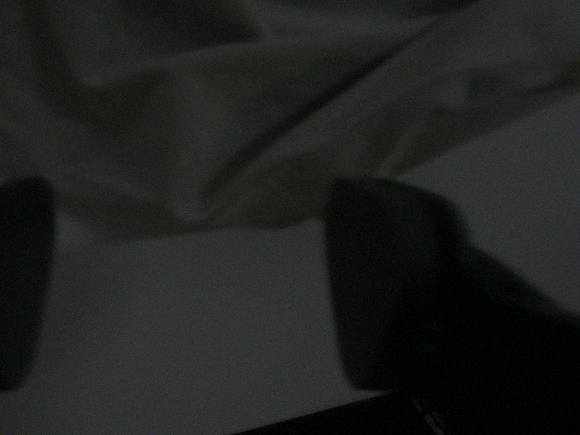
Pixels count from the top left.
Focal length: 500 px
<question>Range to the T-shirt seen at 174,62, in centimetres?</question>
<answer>16.5</answer>
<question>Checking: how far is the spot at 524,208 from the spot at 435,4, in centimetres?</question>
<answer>7.5</answer>
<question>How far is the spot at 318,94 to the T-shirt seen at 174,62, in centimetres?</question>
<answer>4.9</answer>
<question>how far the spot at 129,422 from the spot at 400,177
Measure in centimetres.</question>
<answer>13.8</answer>
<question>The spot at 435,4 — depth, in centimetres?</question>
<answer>17.1</answer>
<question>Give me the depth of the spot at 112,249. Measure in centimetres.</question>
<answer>17.4</answer>
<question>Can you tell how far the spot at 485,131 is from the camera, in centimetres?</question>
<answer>18.0</answer>
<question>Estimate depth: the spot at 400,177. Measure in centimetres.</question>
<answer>18.0</answer>
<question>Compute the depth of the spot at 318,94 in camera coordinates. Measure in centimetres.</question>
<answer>17.2</answer>
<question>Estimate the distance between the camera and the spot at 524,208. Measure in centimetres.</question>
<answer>18.6</answer>
